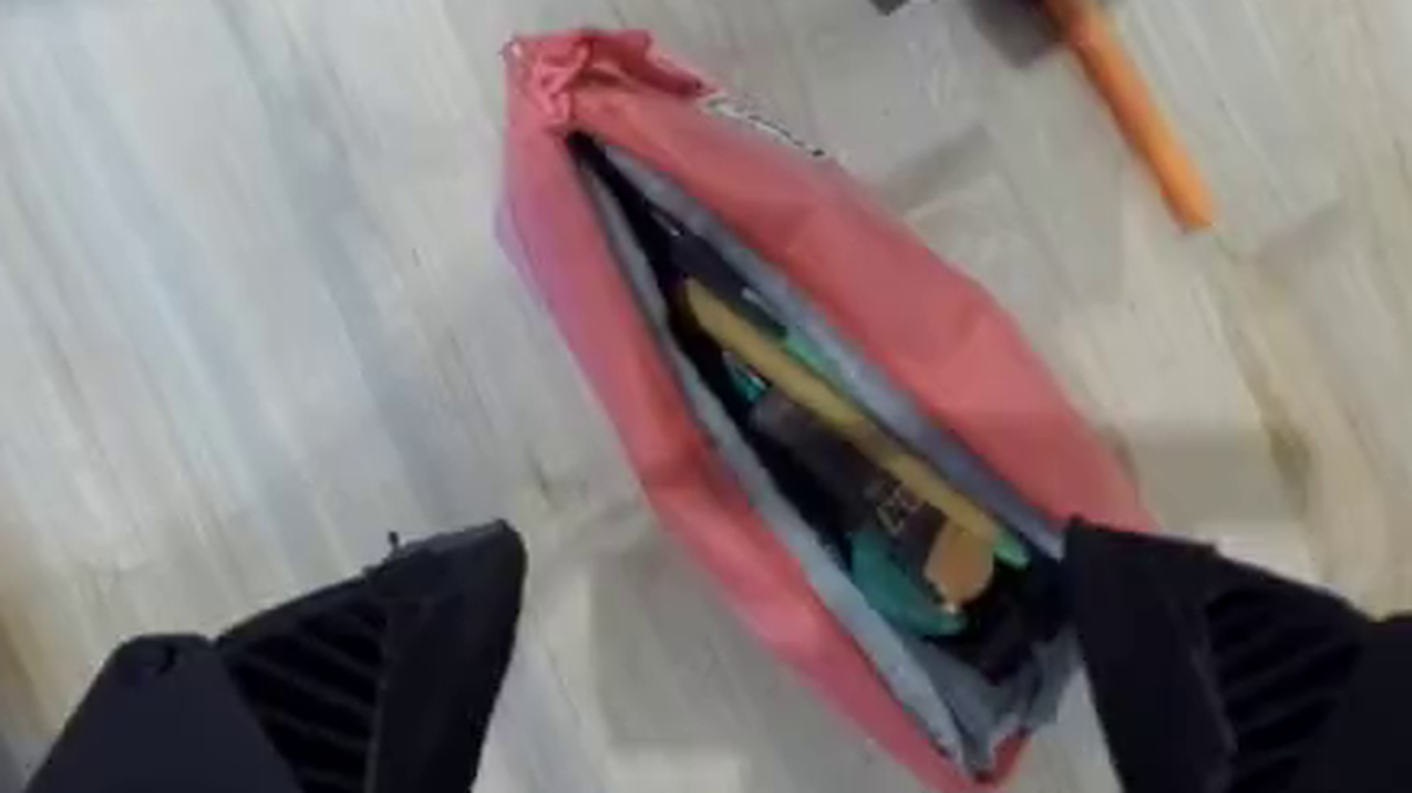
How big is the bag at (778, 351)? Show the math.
True size ≈ 21.6 cm
Edges: (521, 38), (1060, 693)
Apparent size = √((1060 − 521)² + (693 − 38)²) = 848 px
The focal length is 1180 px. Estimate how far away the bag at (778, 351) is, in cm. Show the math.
Depth = focal length × true size / apparent size = 1180 × 21.6 / 848 = 30.1 cm
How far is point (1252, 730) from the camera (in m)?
0.155
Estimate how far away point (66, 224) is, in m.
0.371
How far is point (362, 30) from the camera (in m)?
0.360
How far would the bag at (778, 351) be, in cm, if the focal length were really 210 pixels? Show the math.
Depth = focal length × true size / apparent size = 210 × 21.6 / 848 = 5.3 cm
